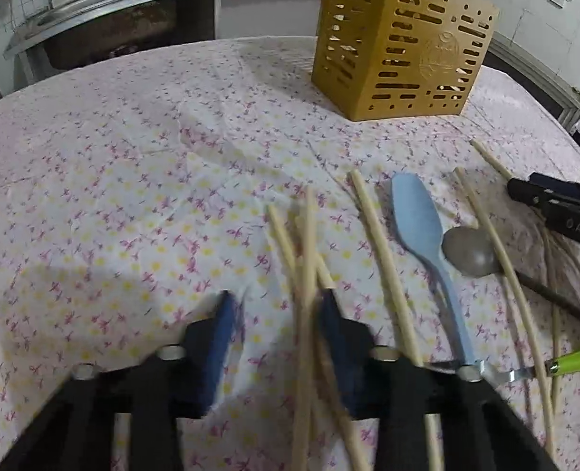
The distance from the camera to the surface at column 356, row 71 minus the distance to the surface at column 29, row 229 comes out to 6.4 cm.
From the viewpoint of this photo, the surface at column 409, row 340 is 12.4 cm away.
Between the surface at column 100, row 53 and the surface at column 299, row 424, the nearer to the camera turns out to be the surface at column 299, row 424.
Of the surface at column 264, row 384 and the surface at column 168, row 131, the one with the larger depth is the surface at column 168, row 131.
Between the surface at column 409, row 340 and the surface at column 299, row 424, the distance is 6.3 cm.
Taking depth into account, the surface at column 356, row 71 and the surface at column 100, row 53 are 81.8 cm apart.
From the surface at column 168, row 131 to the surface at column 29, row 229 it is 11.7 cm.
